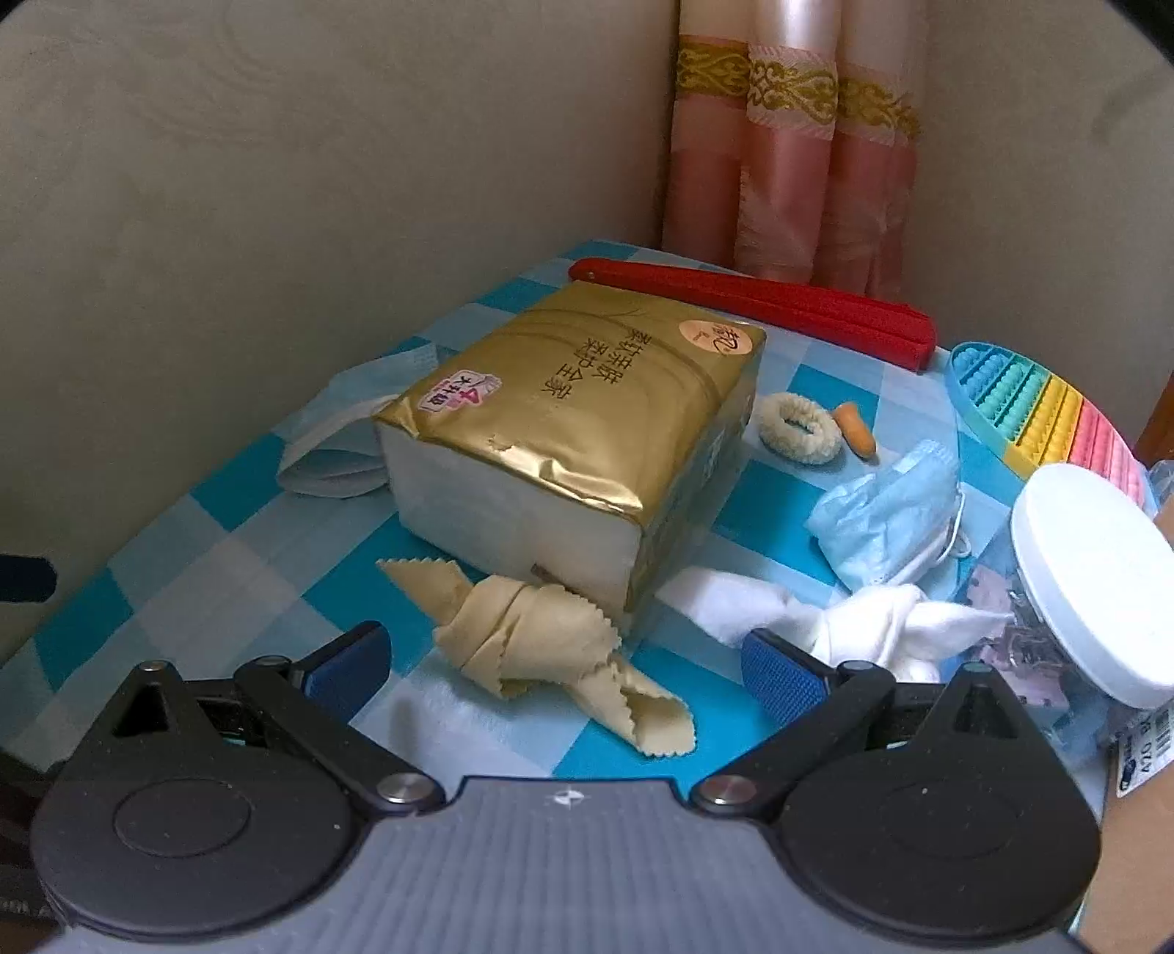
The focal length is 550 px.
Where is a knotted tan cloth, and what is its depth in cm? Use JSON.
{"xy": [547, 646], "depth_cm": 15.2}
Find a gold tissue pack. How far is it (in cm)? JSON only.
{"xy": [587, 433], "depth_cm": 15.8}
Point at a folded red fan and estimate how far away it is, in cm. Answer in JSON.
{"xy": [764, 307], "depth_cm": 35.3}
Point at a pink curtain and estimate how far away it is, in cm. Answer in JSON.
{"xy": [792, 161], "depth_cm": 38.7}
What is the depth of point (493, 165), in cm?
32.5
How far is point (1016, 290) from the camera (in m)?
0.726
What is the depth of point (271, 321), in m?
0.240
